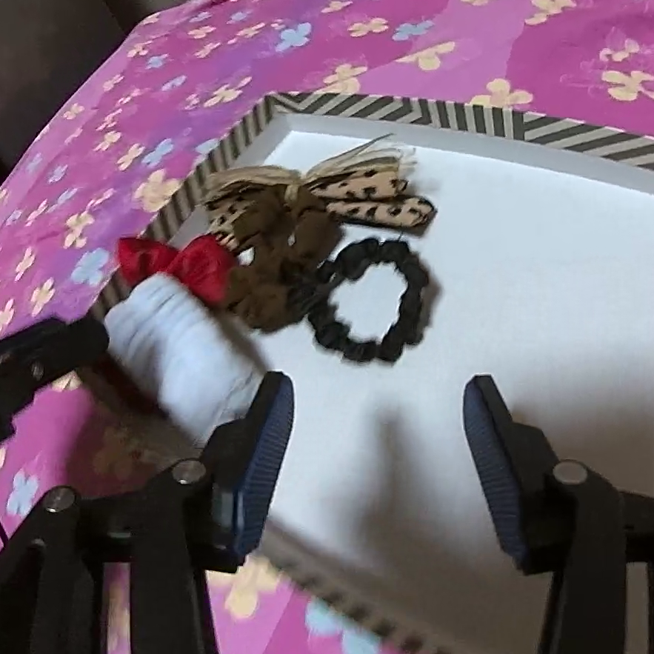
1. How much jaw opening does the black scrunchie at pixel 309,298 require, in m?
About 0.060 m
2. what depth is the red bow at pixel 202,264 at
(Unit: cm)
About 24.1 cm
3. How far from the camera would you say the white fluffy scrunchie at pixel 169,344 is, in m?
About 0.192 m
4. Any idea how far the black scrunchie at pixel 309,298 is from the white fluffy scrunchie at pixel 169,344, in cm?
About 7.0 cm
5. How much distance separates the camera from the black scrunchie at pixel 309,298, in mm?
About 214 mm
